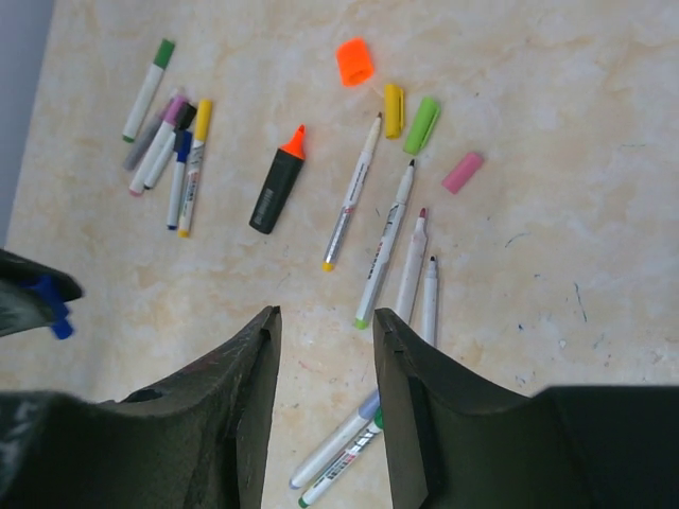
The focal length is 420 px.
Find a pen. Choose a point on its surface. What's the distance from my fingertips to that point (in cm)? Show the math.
Where the fingertips would meet: pixel (328, 314), depth ≈ 14.9 cm
Pen: pixel (352, 195), depth ≈ 32.9 cm
Forward = object depth − fingertip depth = 32.9 − 14.9 = 18.0 cm
Right of the fingertips ≈ 1.4 cm
Down from the fingertips ≈ -6.9 cm
Straight-line distance = √(forward² + right² + down²) = √(18.0² + 1.4² + (-6.9)²) = 19.3 cm
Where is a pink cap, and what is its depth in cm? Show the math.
Pixel: (472, 161)
Edge pixels: (447, 189), (477, 155)
Apparent span = √((477 − 447)² + (189 − 155)²) = 45 px
Actual span ≈ 3.0 cm
Distance = focal length × actual span ÷ apparent span = 420 × 3.0 ÷ 45 = 28.0 cm
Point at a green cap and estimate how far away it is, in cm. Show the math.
Pixel: (428, 113)
Edge pixels: (411, 154), (433, 100)
Apparent span = √((433 − 411)² + (154 − 100)²) = 58 px
Actual span ≈ 4.2 cm
Distance = focal length × actual span ÷ apparent span = 420 × 4.2 ÷ 58 = 30.4 cm
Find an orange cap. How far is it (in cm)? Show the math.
Pixel: (354, 63)
Edge pixels: (347, 41), (360, 83)
Apparent span = √((360 − 347)² + (83 − 41)²) = 44 px
Actual span ≈ 3.5 cm
Distance = focal length × actual span ÷ apparent span = 420 × 3.5 ÷ 44 = 33.4 cm
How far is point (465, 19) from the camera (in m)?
0.306
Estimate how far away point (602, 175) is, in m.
0.256
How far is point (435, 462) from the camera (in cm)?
6.6
